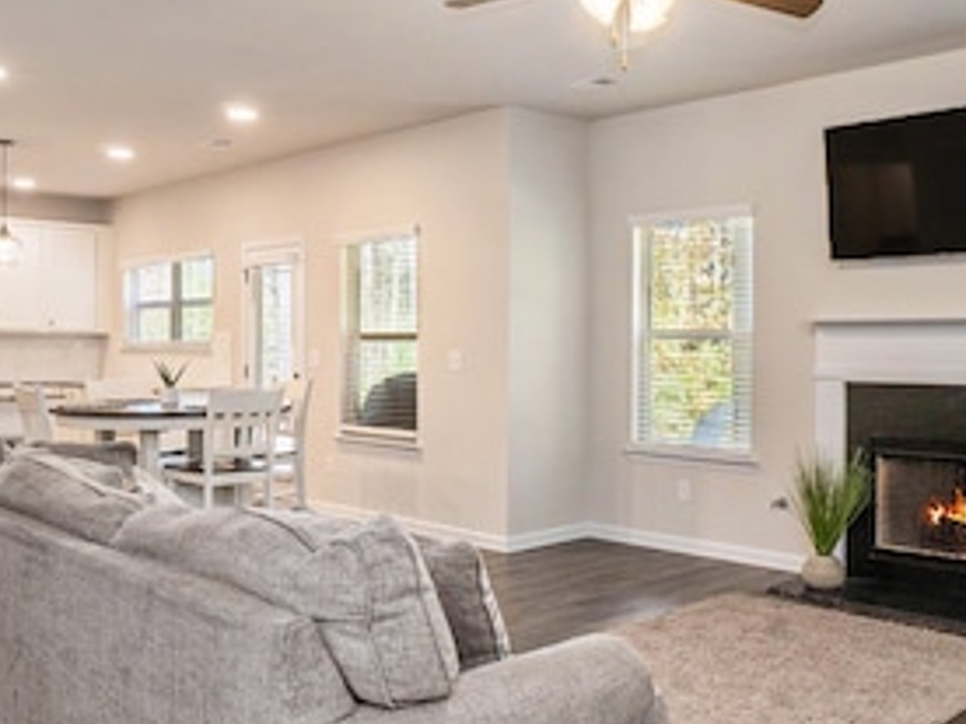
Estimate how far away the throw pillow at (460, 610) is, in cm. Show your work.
Edges: (444, 536), (489, 663)
Actual size ≈ 28.4 cm
Size in pixels = √((489 - 444)² + (663 - 536)²) = 135 px
Focal length ≈ 1040 px
Distance from the camera = focal length · actual size / size in pixels = 1040 · 28.4 / 135 = 218.8 cm
